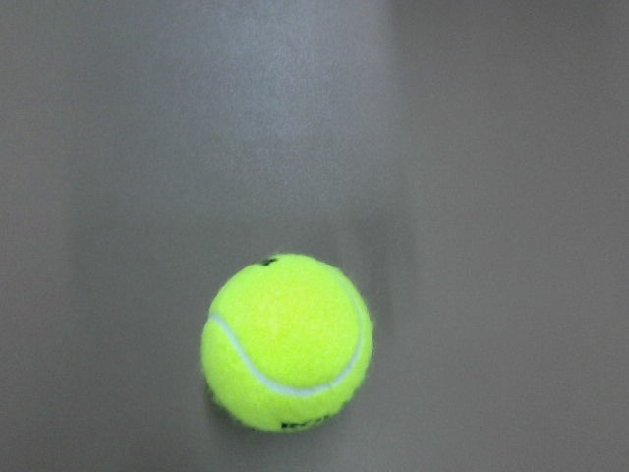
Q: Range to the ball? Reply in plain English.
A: The camera is 15.3 cm from the ball.
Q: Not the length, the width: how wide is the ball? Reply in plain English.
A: About 6.4 cm, judging by the image.
